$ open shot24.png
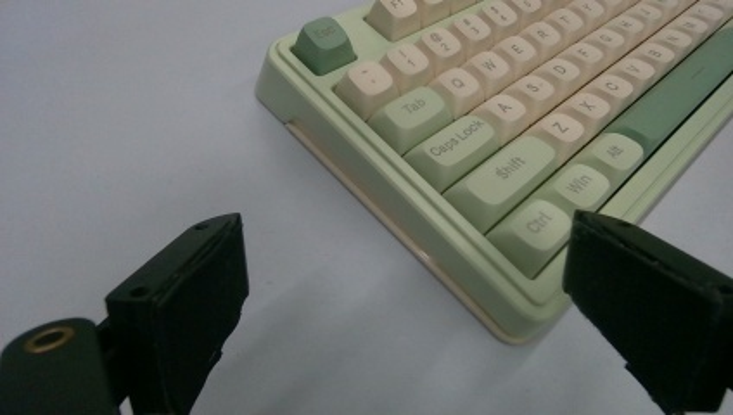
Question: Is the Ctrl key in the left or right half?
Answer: right

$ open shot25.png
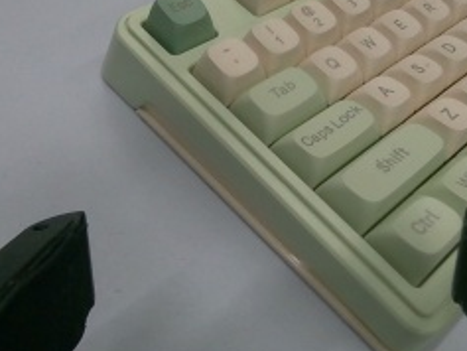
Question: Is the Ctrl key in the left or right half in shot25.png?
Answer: right

